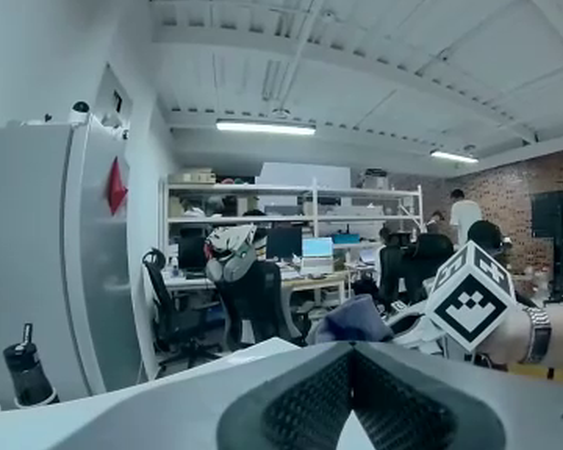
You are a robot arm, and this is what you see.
Prompt: How far away from the viewer does pixel [415, 136] sit in meters?
Response: Approx. 3.57m

Prompt: From the viewpoint of this shot, is pixel [402, 36] under 3m away?
Response: Yep

Prompt: what is distance of pixel [157, 122] to the camera
Use meters.
Response: Approx. 2.80m

Prompt: how far away is pixel [215, 152] from the camera in this shot
Use meters.
Response: Approx. 3.59m

Prompt: What's the depth of pixel [268, 175] in this frame in meters?
Response: Approx. 4.09m

Prompt: distance from camera to pixel [316, 144] in meters?
Response: Approx. 3.77m

